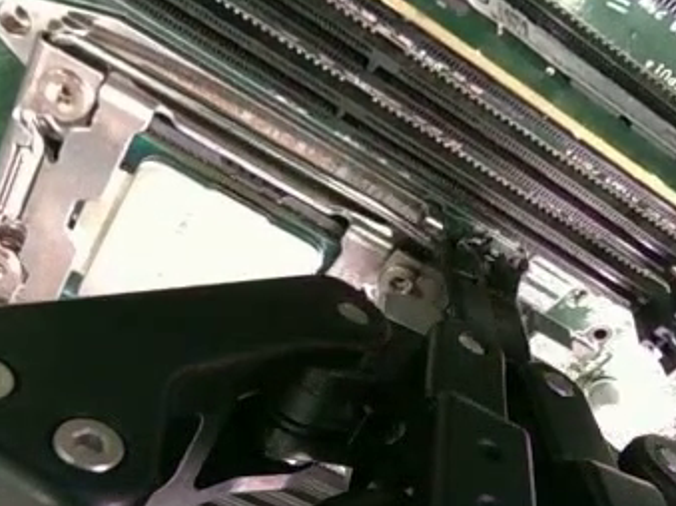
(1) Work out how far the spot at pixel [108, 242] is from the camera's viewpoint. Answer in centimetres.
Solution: Roughly 15.8 cm.
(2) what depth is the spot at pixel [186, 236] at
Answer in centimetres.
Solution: Its depth is about 15.5 cm.
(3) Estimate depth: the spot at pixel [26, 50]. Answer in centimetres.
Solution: Roughly 14.3 cm.
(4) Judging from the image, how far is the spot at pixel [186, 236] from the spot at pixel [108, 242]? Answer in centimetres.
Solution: Looks like 1.6 cm.
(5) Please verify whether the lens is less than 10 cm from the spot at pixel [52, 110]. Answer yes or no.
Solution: No.
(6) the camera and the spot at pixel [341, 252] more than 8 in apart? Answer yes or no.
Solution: No.
